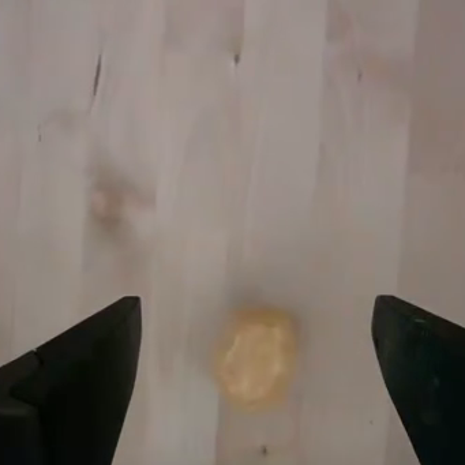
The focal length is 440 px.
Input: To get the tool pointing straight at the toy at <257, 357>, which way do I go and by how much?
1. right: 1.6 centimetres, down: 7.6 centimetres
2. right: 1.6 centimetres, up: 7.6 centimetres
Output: 1. right: 1.6 centimetres, down: 7.6 centimetres
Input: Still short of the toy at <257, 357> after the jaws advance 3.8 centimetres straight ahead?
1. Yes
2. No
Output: 1. Yes
